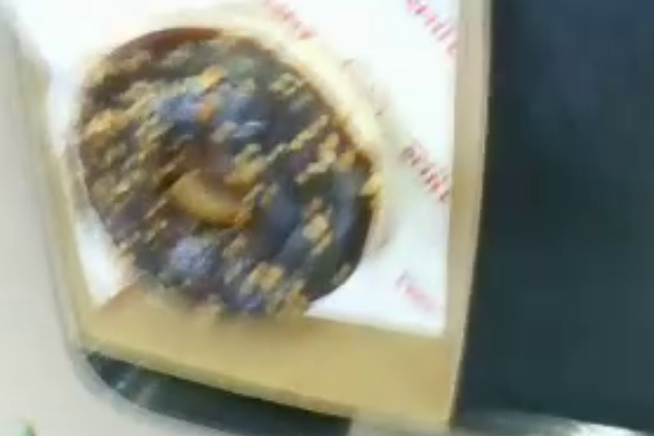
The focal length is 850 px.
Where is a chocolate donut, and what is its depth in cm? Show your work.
Position in the image: (231, 185)
Opposite edges: (110, 55), (332, 289)
Apparent size = sqrt((332 - 110)**2 + (289 - 55)**2) = 323 px
True size ~ 8.8 cm
Depth = focal length * true size / apparent size = 850 * 8.8 / 323 = 23.2 cm
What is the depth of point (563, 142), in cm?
22.5
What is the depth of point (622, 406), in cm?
25.5
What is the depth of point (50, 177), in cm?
26.4
